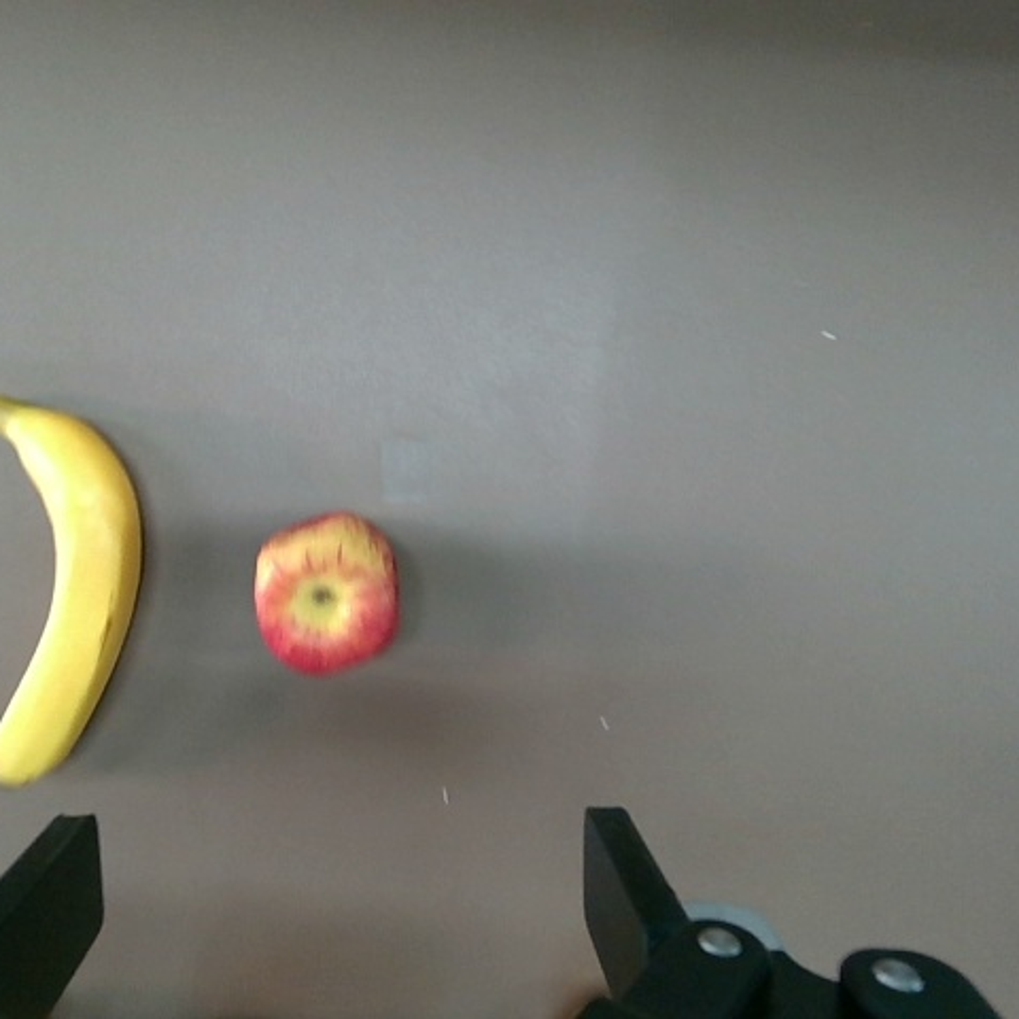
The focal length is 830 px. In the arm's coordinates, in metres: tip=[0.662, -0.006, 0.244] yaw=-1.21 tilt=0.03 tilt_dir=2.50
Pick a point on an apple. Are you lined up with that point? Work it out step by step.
Apple: pixel (325, 597)
Spot straight below the gripper: (386, 615)
Gap right in the picture ≈ -0.027 m
Gap up in the picture ≈ 0.009 m
Picture right, in the arm's axes = (cos(yaw), sin(yaw)) = (cos(-1.21), sin(-1.21)) = (0.353, -0.936)
Picture up, in the arm's axes = (-sin(yaw), cos(yaw)) = (0.936, 0.353)
Move = gap right × picture right + gap up × picture up = -0.027 × (0.353, -0.936) + 0.009 × (0.936, 0.353) = (-0.001, 0.028) m
Goal = tip + move = (0.662, -0.006) + (-0.001, 0.028) = (0.661, 0.022) m
Length of the move = √((-0.001)² + 0.028²) = 0.028 m
Lined up (within 0.02 m)? 0.028 ≥ 0.02, so no
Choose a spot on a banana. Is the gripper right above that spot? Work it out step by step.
Banana: pixel (77, 584)
Spot straight below the gripper: (386, 615)
Gap right in the picture ≈ -0.144 m
Gap up in the picture ≈ 0.012 m
Picture right, in the arm's axes = (cos(yaw), sin(yaw)) = (cos(-1.21), sin(-1.21)) = (0.353, -0.936)
Picture up, in the arm's axes = (-sin(yaw), cos(yaw)) = (0.936, 0.353)
Move = gap right × picture right + gap up × picture up = -0.144 × (0.353, -0.936) + 0.012 × (0.936, 0.353) = (-0.040, 0.139) m
Goal = tip + move = (0.662, -0.006) + (-0.040, 0.139) = (0.622, 0.133) m
Length of the move = √((-0.040)² + 0.139²) = 0.145 m
Lined up (within 0.02 m)? 0.145 ≥ 0.02, so no
